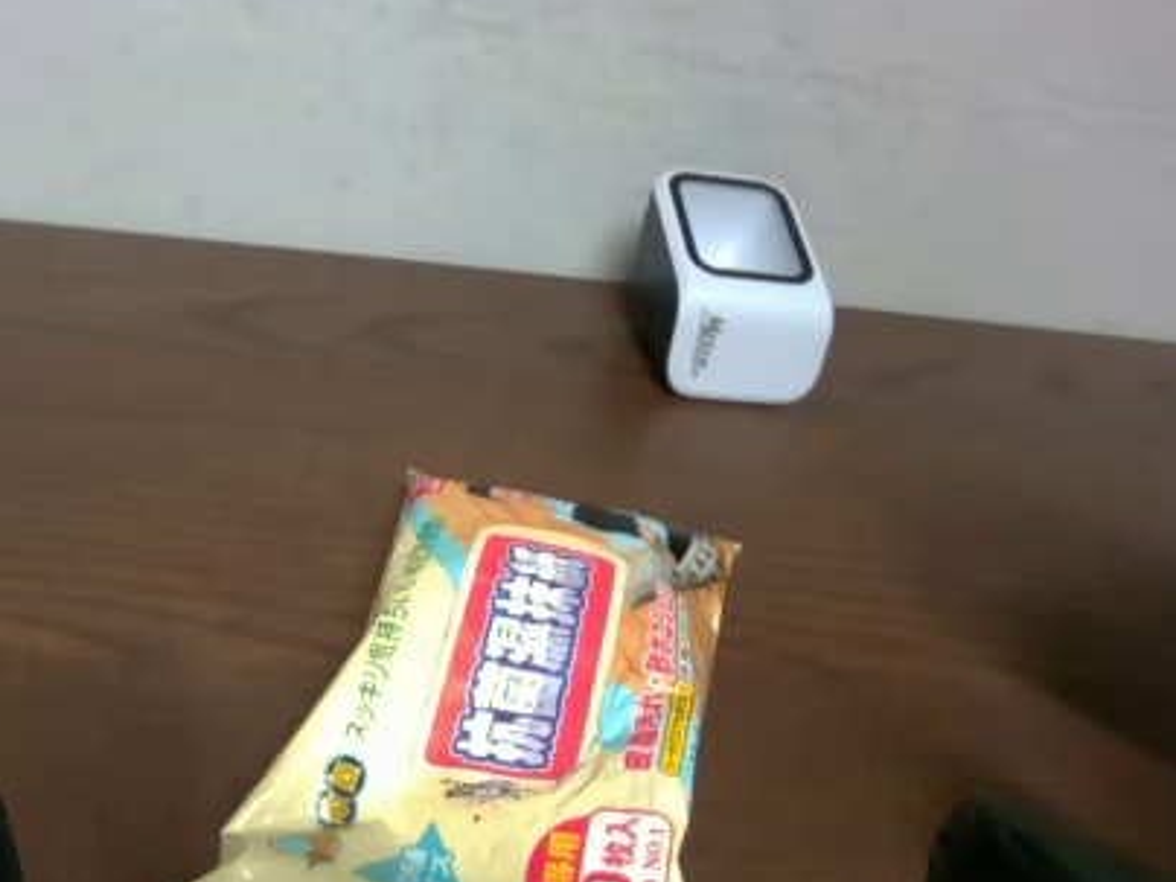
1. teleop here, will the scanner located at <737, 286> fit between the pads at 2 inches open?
no
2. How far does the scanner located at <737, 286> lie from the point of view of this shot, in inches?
18.2 inches
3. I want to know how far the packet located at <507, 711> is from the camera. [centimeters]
24.5 centimeters
